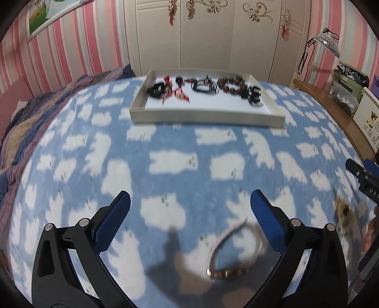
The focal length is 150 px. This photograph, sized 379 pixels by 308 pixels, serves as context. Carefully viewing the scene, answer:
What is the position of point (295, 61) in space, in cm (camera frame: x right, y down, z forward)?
(101.0, -85.0, 91.6)

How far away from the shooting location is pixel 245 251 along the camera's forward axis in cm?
13.9

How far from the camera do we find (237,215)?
0.171 metres

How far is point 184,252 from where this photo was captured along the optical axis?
0.141m

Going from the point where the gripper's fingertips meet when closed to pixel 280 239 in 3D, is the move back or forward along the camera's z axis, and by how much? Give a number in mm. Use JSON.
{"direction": "back", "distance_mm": 72}

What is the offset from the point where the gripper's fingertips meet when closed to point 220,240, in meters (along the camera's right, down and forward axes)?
(0.038, 0.071, 0.018)

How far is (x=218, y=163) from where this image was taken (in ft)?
0.737

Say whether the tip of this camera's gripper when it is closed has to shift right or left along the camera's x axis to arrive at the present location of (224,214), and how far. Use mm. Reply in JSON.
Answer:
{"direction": "right", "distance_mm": 46}

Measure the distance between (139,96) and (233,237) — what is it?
0.321 meters

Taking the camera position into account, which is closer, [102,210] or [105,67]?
[102,210]

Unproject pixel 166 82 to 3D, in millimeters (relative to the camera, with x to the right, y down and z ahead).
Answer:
(-66, -203, 393)

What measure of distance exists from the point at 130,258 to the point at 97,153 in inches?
7.33

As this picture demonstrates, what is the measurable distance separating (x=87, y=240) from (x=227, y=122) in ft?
0.922

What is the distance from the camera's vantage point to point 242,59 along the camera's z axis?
3.204 feet

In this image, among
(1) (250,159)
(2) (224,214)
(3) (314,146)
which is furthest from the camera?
(3) (314,146)

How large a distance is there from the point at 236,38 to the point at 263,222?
122.8 cm

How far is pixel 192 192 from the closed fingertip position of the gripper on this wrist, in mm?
65

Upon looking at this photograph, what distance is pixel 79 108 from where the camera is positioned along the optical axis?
1.067 ft

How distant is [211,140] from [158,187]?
0.403 feet

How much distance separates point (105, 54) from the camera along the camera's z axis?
1.247 m

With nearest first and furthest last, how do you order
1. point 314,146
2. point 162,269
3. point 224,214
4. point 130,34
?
1. point 162,269
2. point 224,214
3. point 314,146
4. point 130,34

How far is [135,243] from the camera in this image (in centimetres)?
14.3

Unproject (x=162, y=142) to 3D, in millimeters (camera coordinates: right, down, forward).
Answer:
(-45, -15, 249)

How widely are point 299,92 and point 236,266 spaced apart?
655 millimetres

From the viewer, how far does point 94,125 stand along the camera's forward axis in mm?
274

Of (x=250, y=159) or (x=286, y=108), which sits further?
(x=286, y=108)

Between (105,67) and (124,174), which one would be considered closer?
(124,174)
